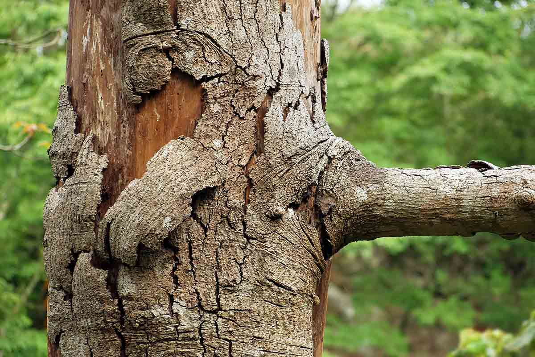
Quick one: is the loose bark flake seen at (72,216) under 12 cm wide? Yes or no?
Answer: yes
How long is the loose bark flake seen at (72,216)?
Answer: 20.0 cm
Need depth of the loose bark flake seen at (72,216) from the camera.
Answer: 102.7 cm
